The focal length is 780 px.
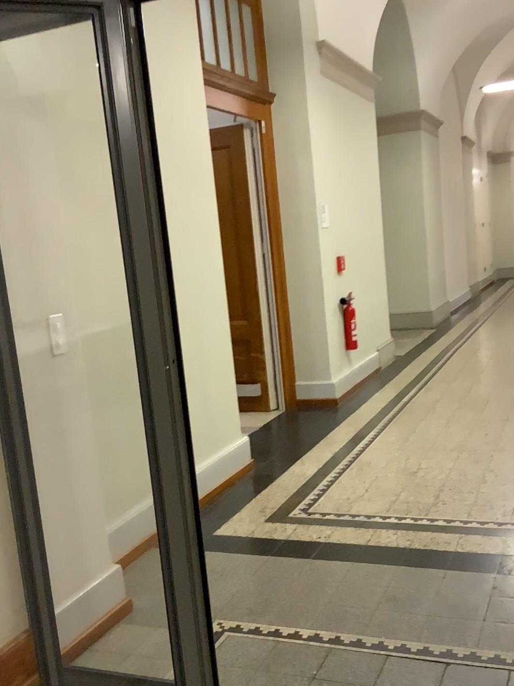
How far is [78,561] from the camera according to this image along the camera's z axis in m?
2.41

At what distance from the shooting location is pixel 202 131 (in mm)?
4570

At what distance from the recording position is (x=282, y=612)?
299cm

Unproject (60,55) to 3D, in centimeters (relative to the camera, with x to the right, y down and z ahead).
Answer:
(-48, -71, 195)

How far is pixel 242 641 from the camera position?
2783 mm

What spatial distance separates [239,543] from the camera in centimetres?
375

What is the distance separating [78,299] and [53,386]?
0.78 ft

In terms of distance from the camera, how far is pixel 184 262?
14.2ft

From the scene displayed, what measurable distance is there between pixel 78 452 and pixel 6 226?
2.05ft

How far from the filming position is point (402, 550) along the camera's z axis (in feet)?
11.3

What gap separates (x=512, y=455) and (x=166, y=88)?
2.91 metres

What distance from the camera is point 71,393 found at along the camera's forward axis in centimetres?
206

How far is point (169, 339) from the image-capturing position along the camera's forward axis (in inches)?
86.4

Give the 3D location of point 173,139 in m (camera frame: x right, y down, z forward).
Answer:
(-0.46, -1.12, 4.31)

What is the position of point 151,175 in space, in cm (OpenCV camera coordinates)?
(-29, -45, 212)

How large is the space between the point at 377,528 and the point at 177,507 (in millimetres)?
1757

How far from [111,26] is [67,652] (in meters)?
1.66
